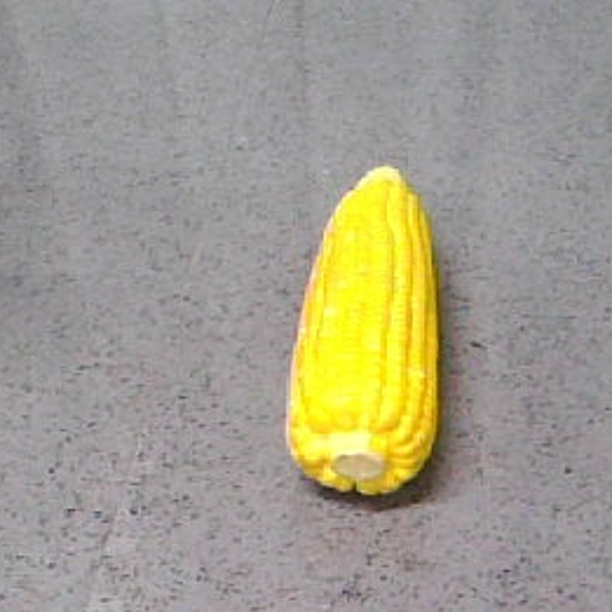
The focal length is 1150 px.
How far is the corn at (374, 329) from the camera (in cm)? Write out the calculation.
Actual span ≈ 4.8 cm
Endpoints: (301, 323), (436, 335)
Apparent span = sqrt((436 - 301)^2 + (335 - 323)^2) = 136 px
Distance from the camera = focal length * actual span / apparent span = 1150 * 4.8 / 136 = 40.6 cm
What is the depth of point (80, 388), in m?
0.450
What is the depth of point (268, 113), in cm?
60.4
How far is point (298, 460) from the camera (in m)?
0.387
